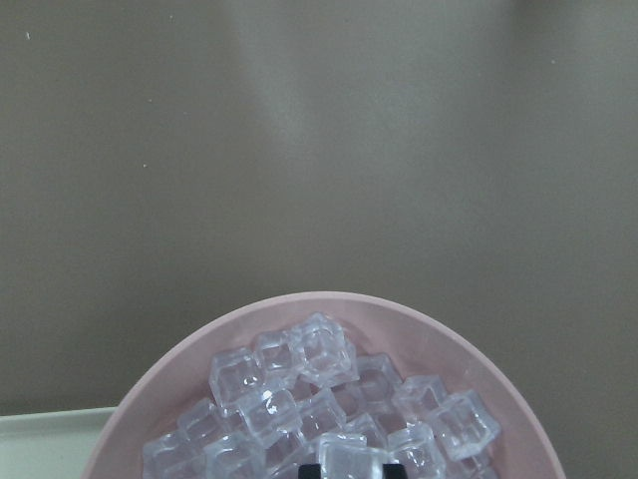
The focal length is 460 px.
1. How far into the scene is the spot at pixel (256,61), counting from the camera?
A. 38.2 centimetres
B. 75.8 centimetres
A.
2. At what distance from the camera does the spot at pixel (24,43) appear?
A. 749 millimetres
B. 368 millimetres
B.
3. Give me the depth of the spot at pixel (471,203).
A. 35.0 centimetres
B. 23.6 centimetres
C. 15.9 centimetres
A.
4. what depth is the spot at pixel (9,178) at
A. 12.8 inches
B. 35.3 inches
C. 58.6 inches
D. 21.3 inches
A.
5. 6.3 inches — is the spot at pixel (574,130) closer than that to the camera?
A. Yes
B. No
B.
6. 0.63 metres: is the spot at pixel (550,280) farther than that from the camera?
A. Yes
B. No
B.
